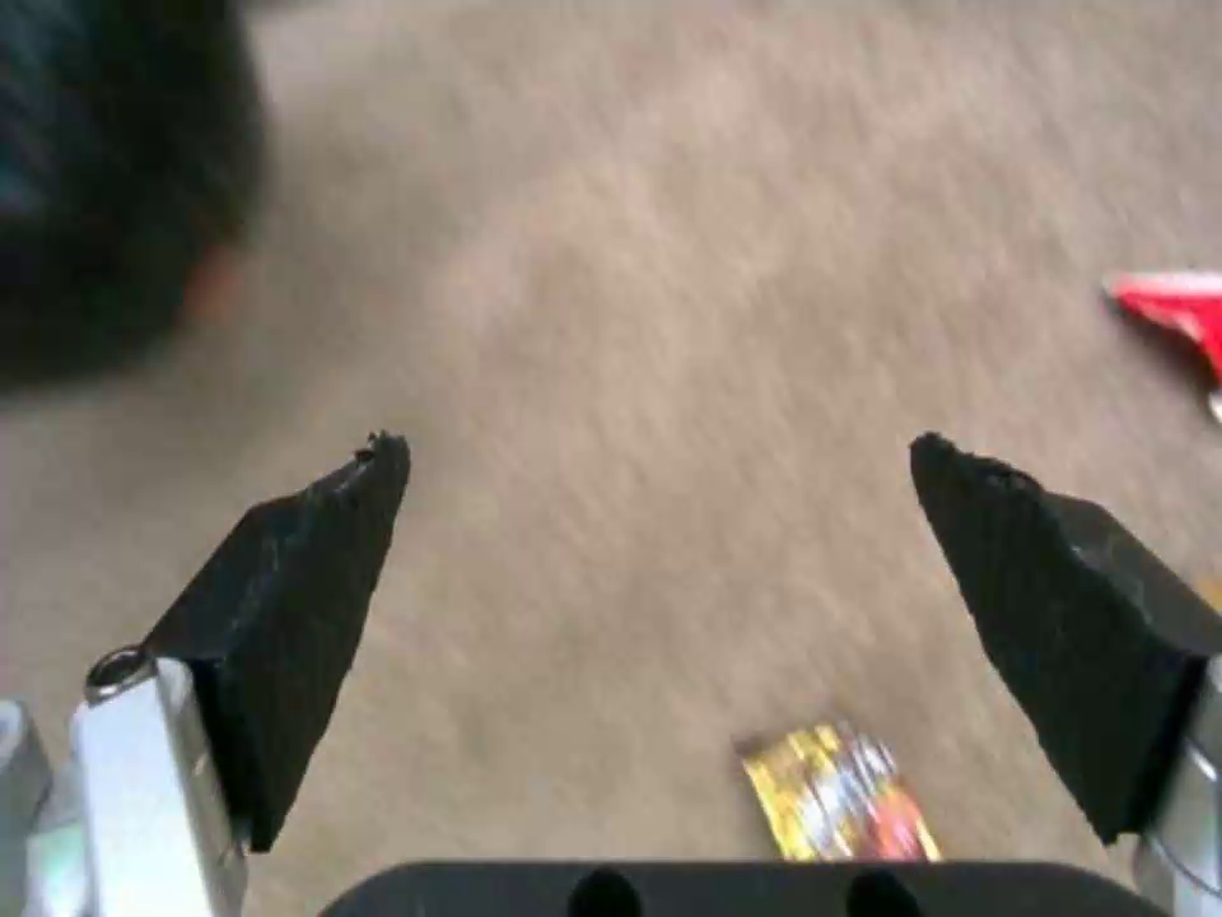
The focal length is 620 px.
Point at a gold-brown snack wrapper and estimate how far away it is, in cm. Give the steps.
Position in the image: (839, 790)
Edges: (772, 834), (898, 780)
Size in the image = √((898 - 772)² + (834 - 780)²) = 137 px
Real size ≈ 7.4 cm
Distance = focal length · real size / size in the image = 620 · 7.4 / 137 = 33.5 cm
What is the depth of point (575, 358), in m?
0.443
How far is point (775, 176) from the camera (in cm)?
52.6
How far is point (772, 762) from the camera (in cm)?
33.1
